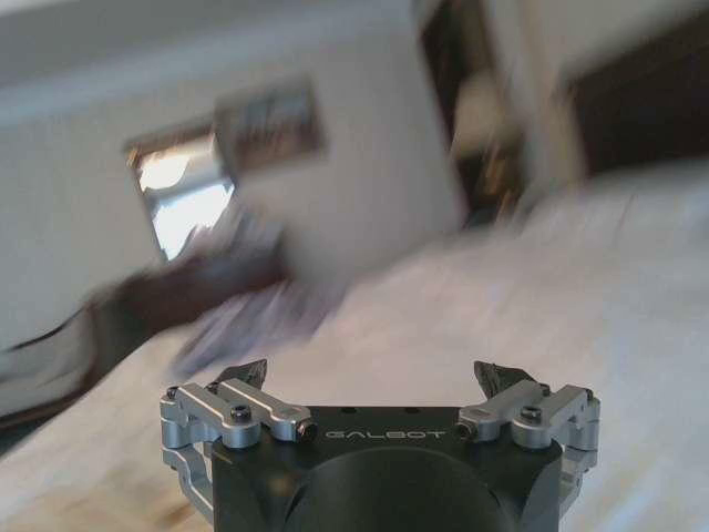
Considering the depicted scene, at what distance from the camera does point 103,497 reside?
593 mm

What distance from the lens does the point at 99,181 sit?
3.378m

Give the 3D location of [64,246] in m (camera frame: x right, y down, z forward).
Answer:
(-2.231, -0.172, 3.378)

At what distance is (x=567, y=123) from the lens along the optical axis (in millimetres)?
1922

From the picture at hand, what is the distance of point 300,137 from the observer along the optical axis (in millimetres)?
3552

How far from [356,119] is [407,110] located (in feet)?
1.453

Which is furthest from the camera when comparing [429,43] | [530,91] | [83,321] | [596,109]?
[429,43]

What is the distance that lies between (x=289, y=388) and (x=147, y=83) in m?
3.368

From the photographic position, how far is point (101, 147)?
336.3 cm

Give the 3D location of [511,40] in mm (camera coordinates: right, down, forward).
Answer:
(852, -1193, 2244)

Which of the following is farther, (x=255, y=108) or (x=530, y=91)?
(x=255, y=108)

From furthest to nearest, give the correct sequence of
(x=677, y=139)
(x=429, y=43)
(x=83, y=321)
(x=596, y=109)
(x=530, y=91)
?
(x=429, y=43)
(x=83, y=321)
(x=530, y=91)
(x=596, y=109)
(x=677, y=139)

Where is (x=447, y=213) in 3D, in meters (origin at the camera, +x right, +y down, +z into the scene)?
(0.852, -0.477, 3.746)

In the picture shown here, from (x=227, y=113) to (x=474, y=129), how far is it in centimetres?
207.3

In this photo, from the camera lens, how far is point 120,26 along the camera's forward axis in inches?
108.28

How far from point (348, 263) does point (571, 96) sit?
217.6 cm

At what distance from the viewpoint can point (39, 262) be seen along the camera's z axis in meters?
3.362

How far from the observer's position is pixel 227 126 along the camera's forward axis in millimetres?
3469

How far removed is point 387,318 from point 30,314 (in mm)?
3432

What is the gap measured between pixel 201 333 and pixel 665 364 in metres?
1.134

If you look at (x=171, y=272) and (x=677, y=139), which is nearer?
(x=677, y=139)

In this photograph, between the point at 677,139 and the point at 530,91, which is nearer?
the point at 677,139

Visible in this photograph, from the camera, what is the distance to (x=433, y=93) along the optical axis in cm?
353.5
